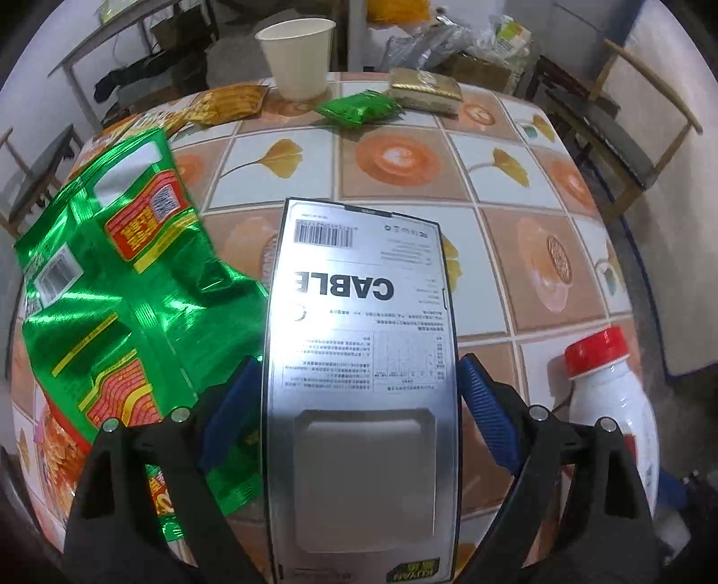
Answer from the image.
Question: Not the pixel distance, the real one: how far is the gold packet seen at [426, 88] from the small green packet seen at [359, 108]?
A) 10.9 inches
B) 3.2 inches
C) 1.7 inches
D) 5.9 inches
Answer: B) 3.2 inches

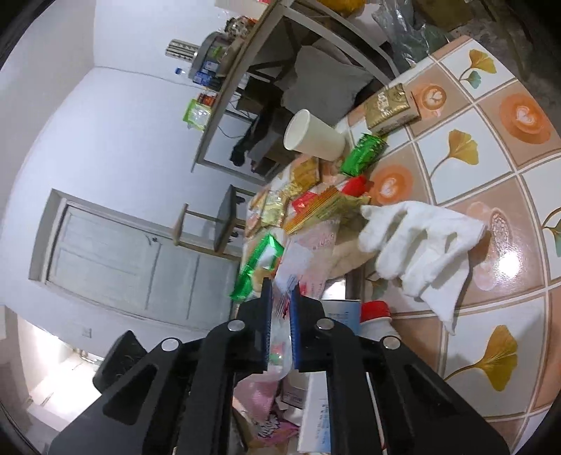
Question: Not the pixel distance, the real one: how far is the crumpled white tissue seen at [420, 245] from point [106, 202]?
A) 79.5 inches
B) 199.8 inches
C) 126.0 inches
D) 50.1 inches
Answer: A) 79.5 inches

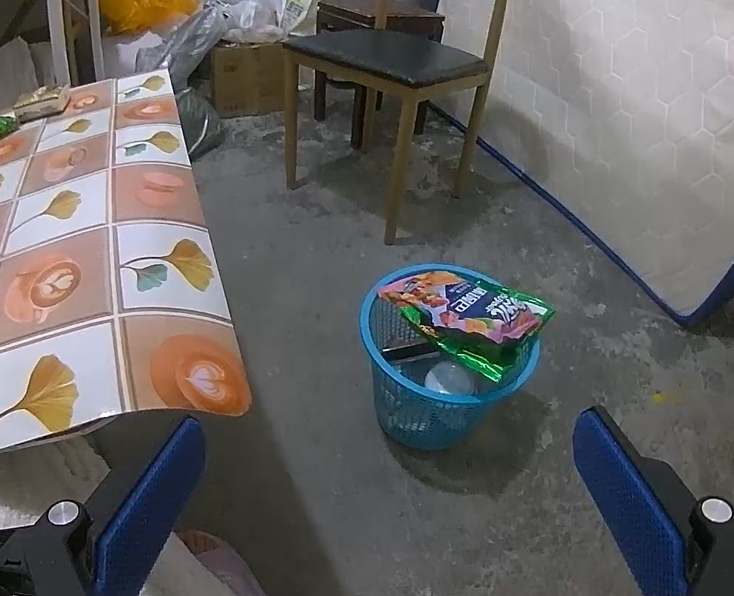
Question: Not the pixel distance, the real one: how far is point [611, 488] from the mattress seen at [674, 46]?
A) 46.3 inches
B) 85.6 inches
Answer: A) 46.3 inches

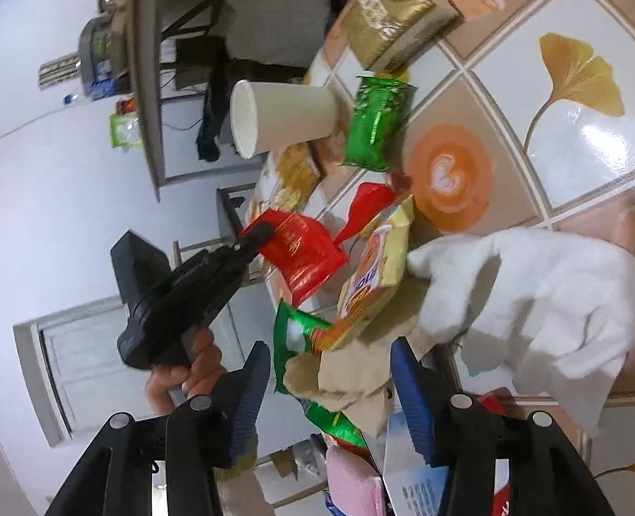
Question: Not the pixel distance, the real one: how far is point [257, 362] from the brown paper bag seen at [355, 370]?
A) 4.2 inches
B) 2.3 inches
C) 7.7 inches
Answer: A) 4.2 inches

